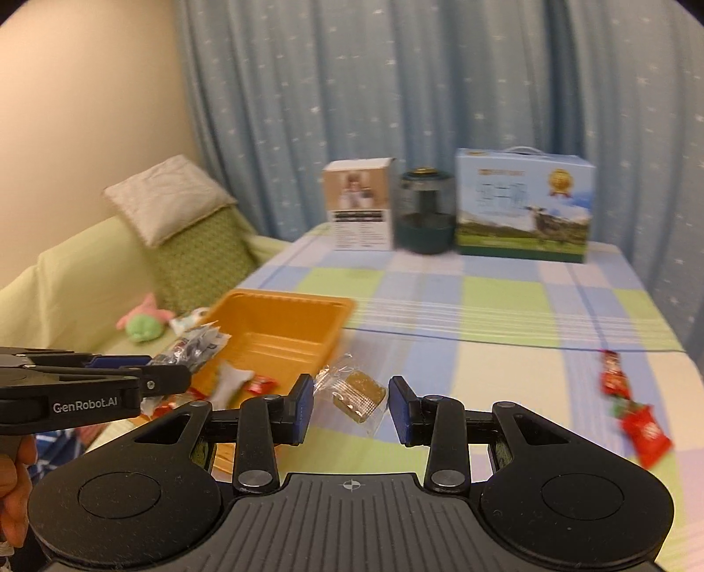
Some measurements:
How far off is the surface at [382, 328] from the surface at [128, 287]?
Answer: 114.3 cm.
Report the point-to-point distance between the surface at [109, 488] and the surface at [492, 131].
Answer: 96.3 cm.
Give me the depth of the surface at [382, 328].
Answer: 47.9 cm.
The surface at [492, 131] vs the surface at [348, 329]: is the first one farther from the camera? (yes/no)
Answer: Yes.
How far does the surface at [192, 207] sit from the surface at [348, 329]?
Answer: 99.7 cm.
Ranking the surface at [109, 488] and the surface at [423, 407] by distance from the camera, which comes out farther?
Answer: The surface at [423, 407].
